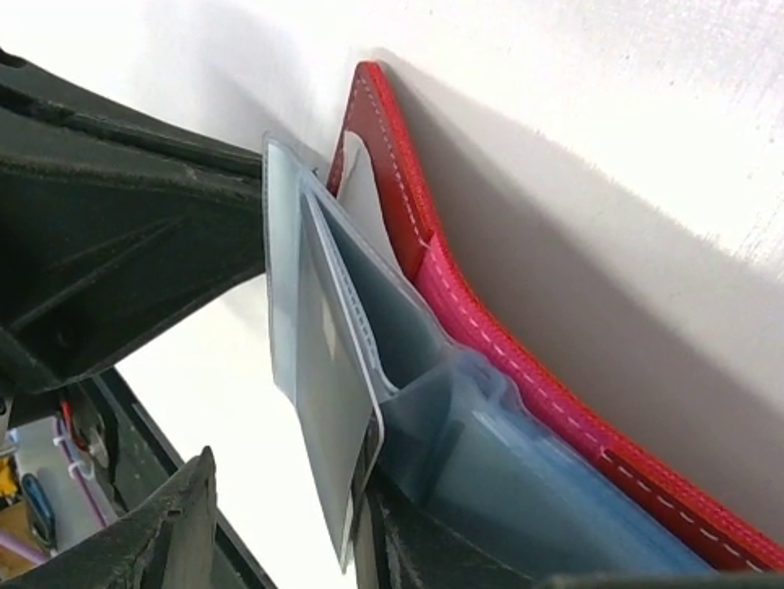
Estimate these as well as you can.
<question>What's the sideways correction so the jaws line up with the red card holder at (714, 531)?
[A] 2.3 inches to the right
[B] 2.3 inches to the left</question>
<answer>A</answer>
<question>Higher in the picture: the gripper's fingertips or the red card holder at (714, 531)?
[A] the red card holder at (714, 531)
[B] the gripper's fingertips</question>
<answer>B</answer>
